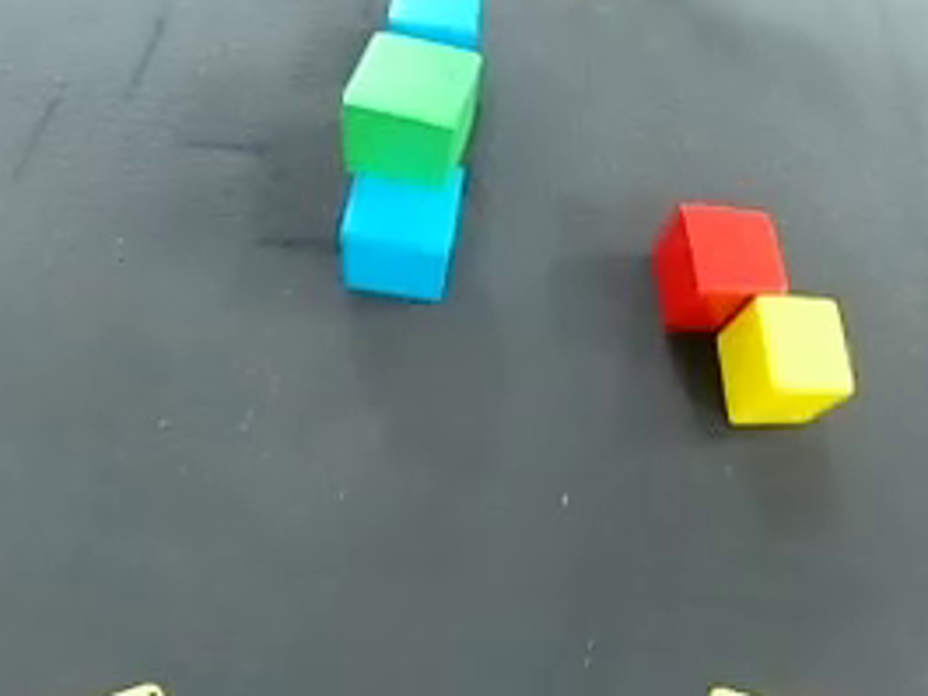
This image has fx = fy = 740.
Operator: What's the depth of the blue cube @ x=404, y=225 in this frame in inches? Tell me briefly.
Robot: The blue cube @ x=404, y=225 sits about 7.7 inches away.
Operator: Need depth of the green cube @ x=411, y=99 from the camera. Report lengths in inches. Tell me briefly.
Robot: Maybe 6.9 inches.
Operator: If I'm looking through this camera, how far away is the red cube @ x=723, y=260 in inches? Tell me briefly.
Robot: I'd estimate 7.9 inches.
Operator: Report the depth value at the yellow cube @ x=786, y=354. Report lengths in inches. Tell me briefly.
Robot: 7.6 inches.
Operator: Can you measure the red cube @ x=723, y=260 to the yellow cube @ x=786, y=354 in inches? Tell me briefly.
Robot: I'd say 1.3 inches.
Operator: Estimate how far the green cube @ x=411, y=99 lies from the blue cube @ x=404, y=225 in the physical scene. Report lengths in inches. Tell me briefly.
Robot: Close to 1.4 inches.
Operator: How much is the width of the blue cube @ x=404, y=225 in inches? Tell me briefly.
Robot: About 1.2 inches across.
